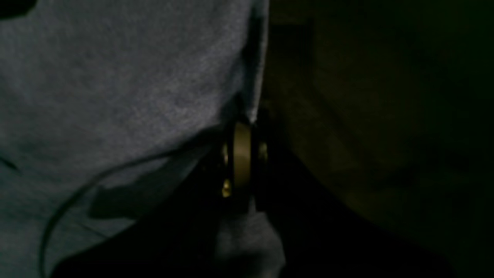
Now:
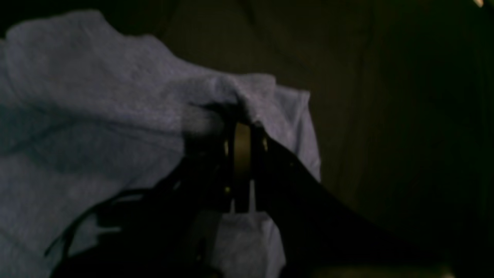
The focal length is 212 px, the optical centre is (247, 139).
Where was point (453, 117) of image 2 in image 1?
out of view
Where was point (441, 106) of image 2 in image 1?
out of view
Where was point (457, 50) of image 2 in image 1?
out of view
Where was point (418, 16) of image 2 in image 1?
out of view
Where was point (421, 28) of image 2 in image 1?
out of view
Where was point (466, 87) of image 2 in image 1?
out of view
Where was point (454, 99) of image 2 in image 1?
out of view
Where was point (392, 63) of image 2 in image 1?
out of view
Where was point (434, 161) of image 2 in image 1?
out of view
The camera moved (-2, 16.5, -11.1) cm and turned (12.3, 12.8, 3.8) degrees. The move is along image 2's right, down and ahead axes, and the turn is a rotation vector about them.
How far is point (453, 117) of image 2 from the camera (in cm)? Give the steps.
In image 1: out of view, so can't triangulate
Depth by eye ≈ 29.4 cm
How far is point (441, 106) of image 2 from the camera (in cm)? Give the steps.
In image 1: out of view, so can't triangulate
Depth by eye ≈ 29.1 cm
